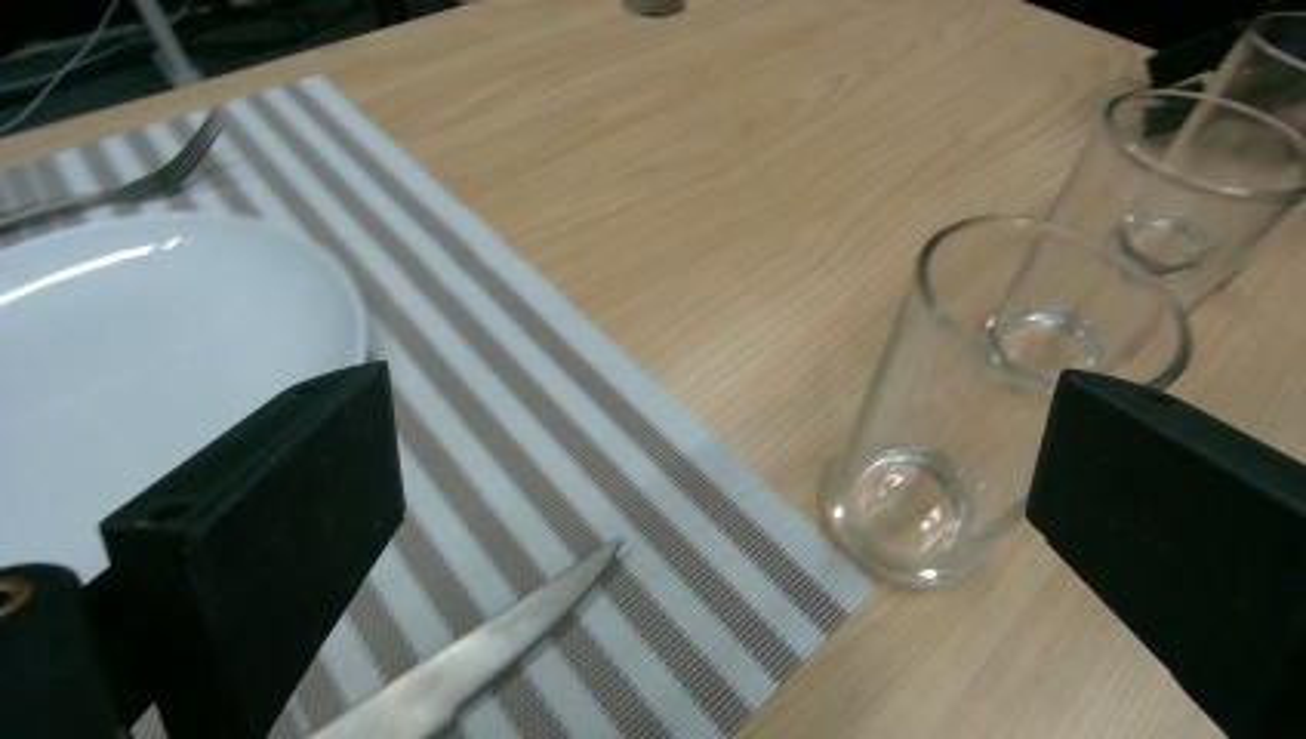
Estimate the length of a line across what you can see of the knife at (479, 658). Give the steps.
Physical size ≈ 1.6 cm
Endpoints: (463, 635), (492, 678)
Size in the image = sqrt((492 - 463)^2 + (678 - 635)^2) = 52 px
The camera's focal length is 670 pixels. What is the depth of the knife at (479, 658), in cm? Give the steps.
Distance from the camera = focal length * physical size / size in the image = 670 * 1.6 / 52 = 20.6 cm
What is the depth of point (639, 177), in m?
0.374
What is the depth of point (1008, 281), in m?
0.193
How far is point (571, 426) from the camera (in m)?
0.267
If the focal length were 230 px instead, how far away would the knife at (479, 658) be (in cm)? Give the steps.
Distance from the camera = focal length * physical size / size in the image = 230 * 1.6 / 52 = 7.1 cm
